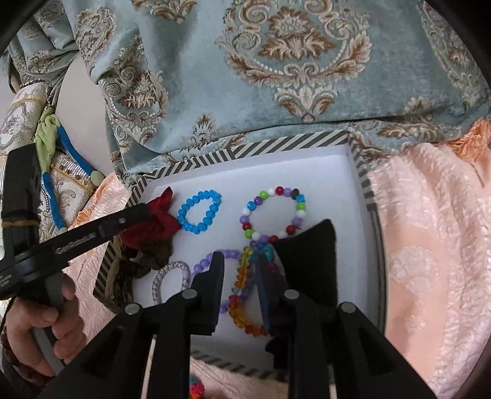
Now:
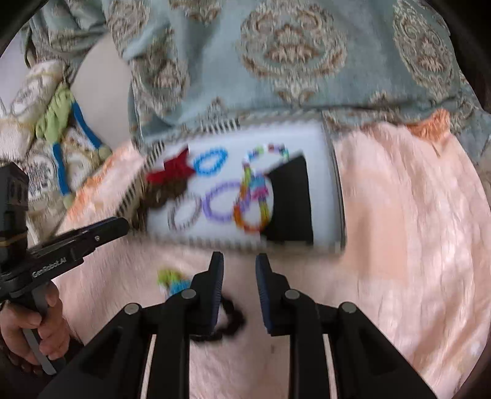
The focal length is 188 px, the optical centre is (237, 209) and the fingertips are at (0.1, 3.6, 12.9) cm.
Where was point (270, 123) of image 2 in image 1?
[276, 150]
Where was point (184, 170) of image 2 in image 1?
[167, 223]
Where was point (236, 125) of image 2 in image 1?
[229, 156]
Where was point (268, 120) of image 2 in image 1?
[273, 146]
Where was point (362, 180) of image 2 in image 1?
[408, 248]
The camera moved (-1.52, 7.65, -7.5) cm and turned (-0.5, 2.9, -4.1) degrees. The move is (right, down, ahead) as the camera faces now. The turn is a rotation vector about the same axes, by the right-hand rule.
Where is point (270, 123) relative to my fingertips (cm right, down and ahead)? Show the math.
Match in image 1: (276, 150)
Lens distortion: too large to triangulate
Depth ~ 29.4 cm
Right of the camera ~ 5.7 cm
Down from the camera ~ -14.6 cm
Offset = (right, down, depth) - fingertips = (5.7, -14.6, 29.4) - (0.1, 3.6, 12.9) = (5.6, -18.2, 16.5) cm
If I closed now, would that point be between the fingertips? no
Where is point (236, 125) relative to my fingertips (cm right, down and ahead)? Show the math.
Match in image 1: (229, 156)
Lens distortion: too large to triangulate
Depth ~ 31.2 cm
Right of the camera ~ -0.1 cm
Down from the camera ~ -15.0 cm
Offset = (right, down, depth) - fingertips = (-0.1, -15.0, 31.2) - (0.1, 3.6, 12.9) = (-0.2, -18.6, 18.3) cm
If I closed now, would that point be between the fingertips? no
